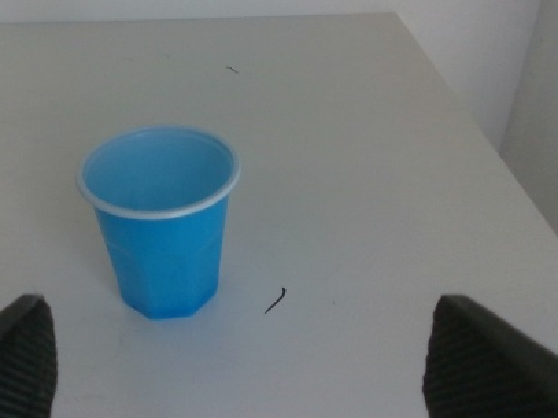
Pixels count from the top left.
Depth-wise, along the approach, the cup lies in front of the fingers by 0.196 m.
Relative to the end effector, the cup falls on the left.
